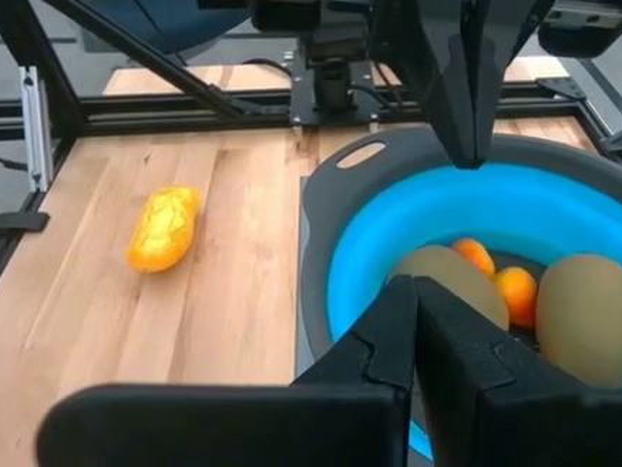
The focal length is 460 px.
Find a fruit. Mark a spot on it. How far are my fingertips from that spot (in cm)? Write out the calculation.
Where the fingertips would meet: pixel (420, 291), depth ≈ 10.9 cm
Fruit: pixel (470, 248), depth ≈ 27.3 cm
Ahead = object depth - fingertip depth = 27.3 - 10.9 = 16.4 cm
Right of the fingertips ≈ 4.5 cm
Down from the fingertips ≈ 0.3 cm
Distance = √(ahead² + right² + down²) = √(16.4² + 4.5² + 0.3²) = 17.0 cm
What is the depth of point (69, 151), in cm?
61.0
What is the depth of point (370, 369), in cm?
6.2
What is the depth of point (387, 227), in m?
0.259
